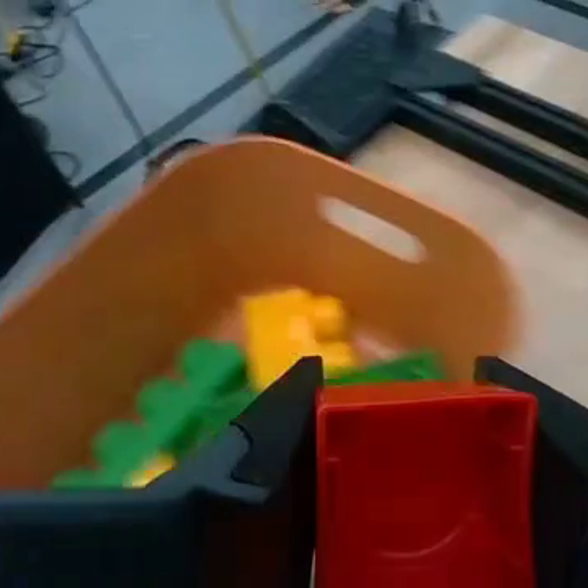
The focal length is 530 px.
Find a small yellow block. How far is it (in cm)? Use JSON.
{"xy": [296, 320], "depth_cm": 31.1}
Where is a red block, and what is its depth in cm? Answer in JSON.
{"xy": [423, 441], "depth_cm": 7.9}
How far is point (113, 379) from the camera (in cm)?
29.0
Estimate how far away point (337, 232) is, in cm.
30.2
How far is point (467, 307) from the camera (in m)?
0.253
